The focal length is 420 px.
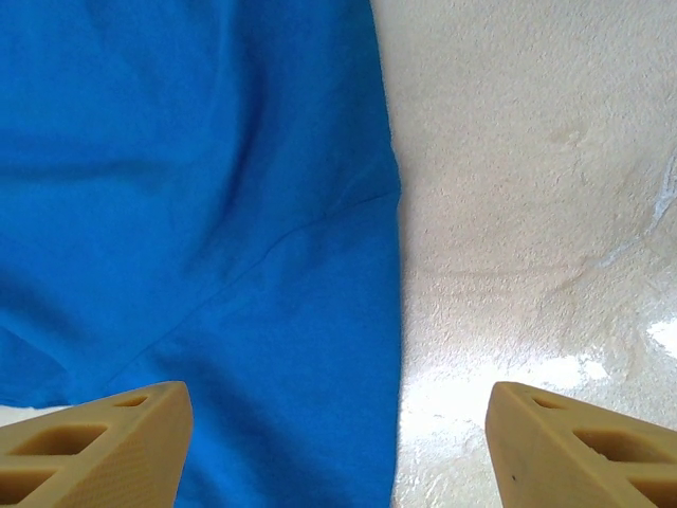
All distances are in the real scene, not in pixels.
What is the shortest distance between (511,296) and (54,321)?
21.7cm

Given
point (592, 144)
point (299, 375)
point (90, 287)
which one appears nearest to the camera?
point (592, 144)

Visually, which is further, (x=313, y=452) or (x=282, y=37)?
(x=313, y=452)

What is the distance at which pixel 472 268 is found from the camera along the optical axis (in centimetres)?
14.1

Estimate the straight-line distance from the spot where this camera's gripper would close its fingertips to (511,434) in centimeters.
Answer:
3.6

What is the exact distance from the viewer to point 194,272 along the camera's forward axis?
0.563ft

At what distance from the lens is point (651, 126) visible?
0.382ft

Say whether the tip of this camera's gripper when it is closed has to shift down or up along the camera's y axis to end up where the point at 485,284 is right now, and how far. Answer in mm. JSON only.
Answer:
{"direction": "up", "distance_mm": 23}

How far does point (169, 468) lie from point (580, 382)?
12.4cm

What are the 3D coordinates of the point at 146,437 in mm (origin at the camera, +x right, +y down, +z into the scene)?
(-34, 34, 75)

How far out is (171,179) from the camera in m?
0.166

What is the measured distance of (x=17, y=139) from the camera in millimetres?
200

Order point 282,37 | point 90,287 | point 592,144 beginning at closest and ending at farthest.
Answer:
point 592,144 → point 282,37 → point 90,287

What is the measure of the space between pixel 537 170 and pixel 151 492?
130mm

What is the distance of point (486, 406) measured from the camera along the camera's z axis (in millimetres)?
148

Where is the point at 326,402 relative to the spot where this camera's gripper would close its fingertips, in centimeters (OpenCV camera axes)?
(-0.5, 2.6, 7.2)

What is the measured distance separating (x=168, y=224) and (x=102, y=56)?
3.02 inches

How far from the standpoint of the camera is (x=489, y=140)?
13.2 centimetres

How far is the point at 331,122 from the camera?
141 mm

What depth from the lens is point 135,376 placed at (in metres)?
0.199

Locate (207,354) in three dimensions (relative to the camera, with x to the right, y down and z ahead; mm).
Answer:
(-55, 44, 180)

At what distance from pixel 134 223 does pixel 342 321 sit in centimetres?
9.9

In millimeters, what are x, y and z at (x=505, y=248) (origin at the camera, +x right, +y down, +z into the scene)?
(55, -1, 136)

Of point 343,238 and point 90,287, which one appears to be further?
point 90,287

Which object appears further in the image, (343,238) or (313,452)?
(313,452)

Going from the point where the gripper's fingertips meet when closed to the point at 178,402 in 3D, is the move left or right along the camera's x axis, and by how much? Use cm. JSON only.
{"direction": "left", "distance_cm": 3.4}

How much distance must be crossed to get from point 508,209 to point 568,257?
0.078 ft
